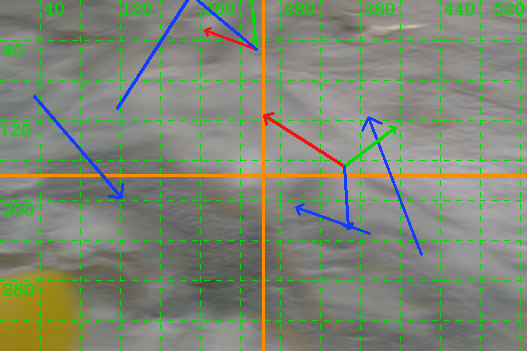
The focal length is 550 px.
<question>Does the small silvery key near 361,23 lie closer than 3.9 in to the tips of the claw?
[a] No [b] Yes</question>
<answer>[a] No</answer>
